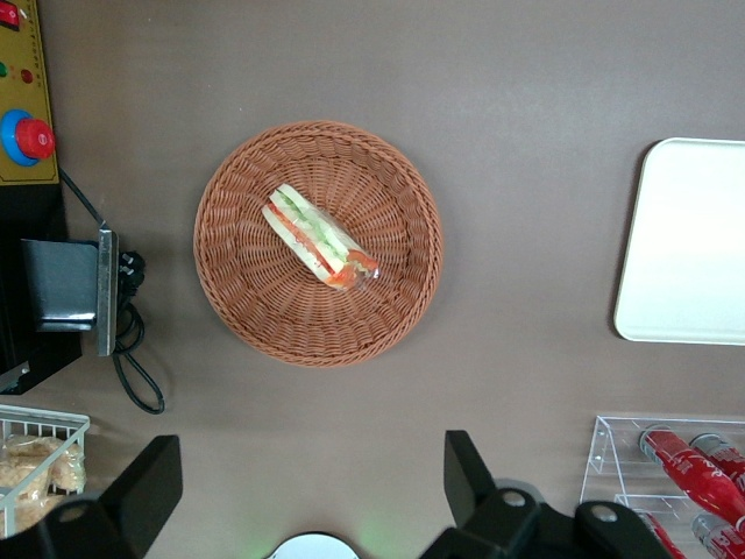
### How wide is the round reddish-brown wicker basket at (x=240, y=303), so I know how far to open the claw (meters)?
0.296 m

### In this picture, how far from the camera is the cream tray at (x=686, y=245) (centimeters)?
58.6 cm

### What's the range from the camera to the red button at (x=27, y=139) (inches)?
18.6 in

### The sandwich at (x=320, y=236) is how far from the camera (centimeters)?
47.9 cm

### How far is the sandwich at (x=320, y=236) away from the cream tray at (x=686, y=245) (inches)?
18.7 in

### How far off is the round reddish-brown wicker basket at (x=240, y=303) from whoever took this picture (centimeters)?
56.8 cm

